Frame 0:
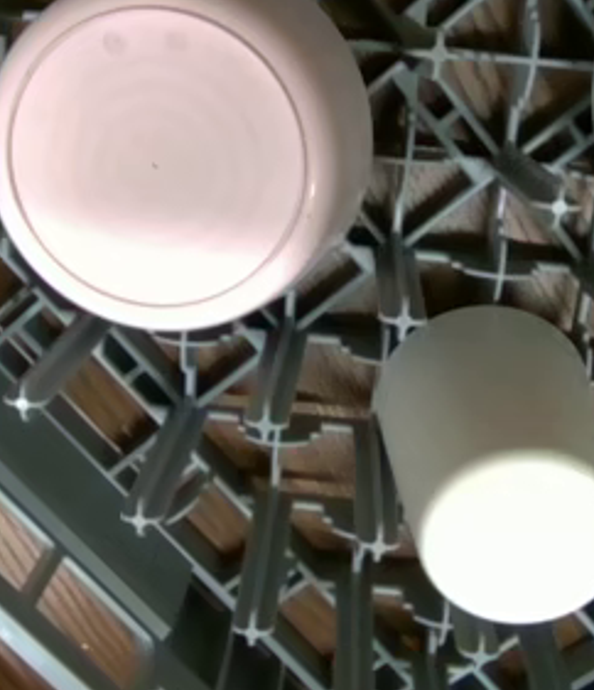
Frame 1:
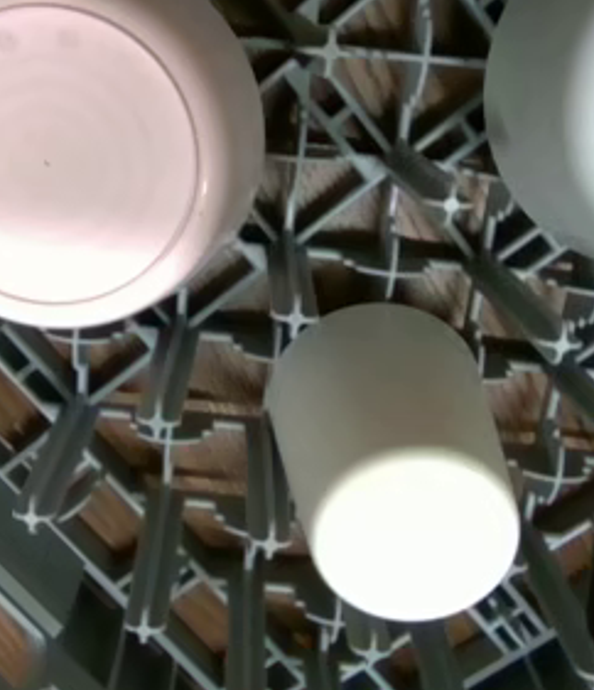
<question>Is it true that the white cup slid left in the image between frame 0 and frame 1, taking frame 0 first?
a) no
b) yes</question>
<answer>b) yes</answer>
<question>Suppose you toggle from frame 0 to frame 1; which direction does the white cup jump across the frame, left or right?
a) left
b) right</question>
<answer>a) left</answer>
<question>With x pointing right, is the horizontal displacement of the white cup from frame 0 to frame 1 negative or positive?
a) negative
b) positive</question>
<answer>a) negative</answer>
